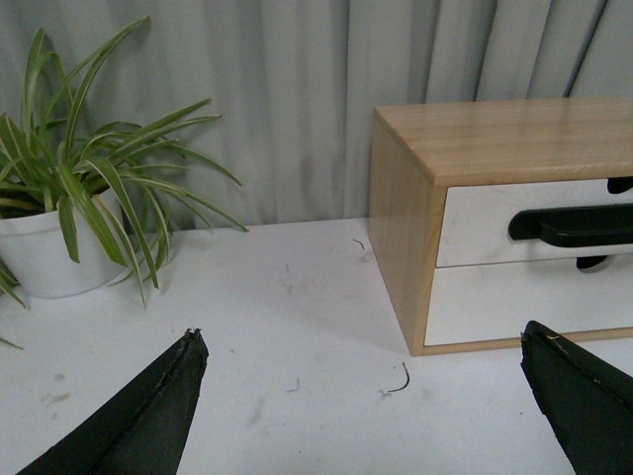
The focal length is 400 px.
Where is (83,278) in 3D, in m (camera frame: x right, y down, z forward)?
(-0.303, 0.046, 0.510)

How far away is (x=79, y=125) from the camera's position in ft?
1.789

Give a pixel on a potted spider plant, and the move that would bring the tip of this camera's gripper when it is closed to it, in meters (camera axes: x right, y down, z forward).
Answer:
(68,213), offset (-0.273, -0.053, 0.315)

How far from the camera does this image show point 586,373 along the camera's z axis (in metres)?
0.079

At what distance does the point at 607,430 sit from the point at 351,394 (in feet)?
1.079

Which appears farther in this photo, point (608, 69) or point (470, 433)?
point (608, 69)

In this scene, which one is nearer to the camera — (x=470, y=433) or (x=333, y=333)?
(x=470, y=433)

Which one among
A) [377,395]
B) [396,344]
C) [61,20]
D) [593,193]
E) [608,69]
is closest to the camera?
[593,193]

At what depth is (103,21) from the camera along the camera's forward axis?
0.485m

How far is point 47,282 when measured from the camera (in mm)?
495

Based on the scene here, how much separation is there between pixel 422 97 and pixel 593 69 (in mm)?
240

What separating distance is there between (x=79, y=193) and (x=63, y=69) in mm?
198

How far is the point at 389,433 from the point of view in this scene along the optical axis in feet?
1.137

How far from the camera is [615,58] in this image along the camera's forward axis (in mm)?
546

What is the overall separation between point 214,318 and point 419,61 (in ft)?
1.439

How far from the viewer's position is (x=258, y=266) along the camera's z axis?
1.883 ft

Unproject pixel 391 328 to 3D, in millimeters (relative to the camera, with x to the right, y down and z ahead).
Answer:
(87, 99, 460)

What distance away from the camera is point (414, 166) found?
1.189 ft
